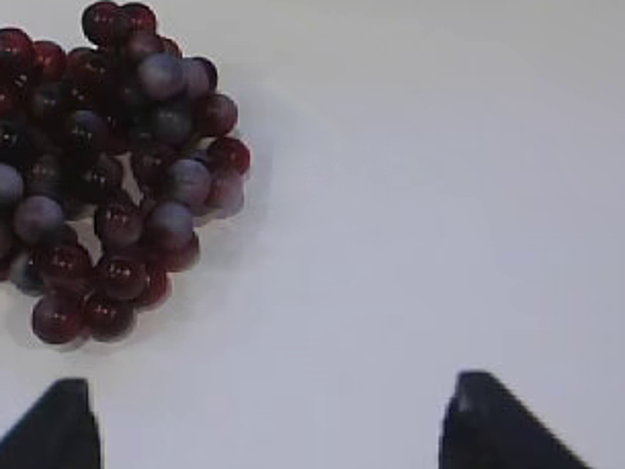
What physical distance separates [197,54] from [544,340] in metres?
0.203

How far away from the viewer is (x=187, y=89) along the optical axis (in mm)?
396

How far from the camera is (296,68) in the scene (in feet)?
1.519

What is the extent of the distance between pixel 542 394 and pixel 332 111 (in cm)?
15.4

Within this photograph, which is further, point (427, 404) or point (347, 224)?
point (347, 224)

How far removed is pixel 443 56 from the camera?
47.5cm

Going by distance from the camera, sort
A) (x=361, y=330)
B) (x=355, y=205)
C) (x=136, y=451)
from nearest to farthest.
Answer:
(x=136, y=451) < (x=361, y=330) < (x=355, y=205)

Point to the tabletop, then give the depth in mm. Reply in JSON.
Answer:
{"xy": [601, 107], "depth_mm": 463}

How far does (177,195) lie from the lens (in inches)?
14.78

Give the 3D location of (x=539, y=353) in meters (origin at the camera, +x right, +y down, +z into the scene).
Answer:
(0.085, 0.045, 0.385)

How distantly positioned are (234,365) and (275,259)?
5.0cm

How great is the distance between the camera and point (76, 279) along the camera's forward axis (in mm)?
356

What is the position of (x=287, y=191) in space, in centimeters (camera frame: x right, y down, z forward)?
(-1.0, -1.8, 42.1)

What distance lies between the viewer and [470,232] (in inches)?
16.36

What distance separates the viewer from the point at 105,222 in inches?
14.29

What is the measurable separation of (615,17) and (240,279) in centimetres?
24.1

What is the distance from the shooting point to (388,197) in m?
0.423

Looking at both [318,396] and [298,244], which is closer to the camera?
[318,396]
